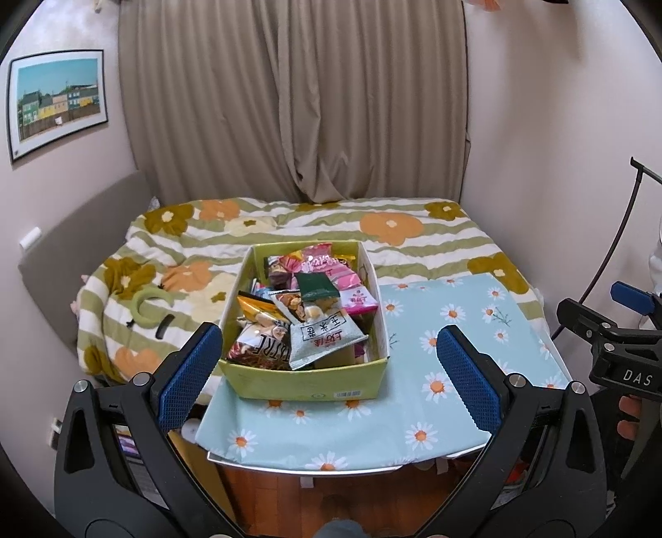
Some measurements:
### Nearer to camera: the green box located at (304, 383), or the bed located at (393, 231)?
The green box.

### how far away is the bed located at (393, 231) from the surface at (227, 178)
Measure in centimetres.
107.4 centimeters.

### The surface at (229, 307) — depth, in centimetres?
40.4 centimeters.

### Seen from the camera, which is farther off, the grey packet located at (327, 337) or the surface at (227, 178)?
The surface at (227, 178).

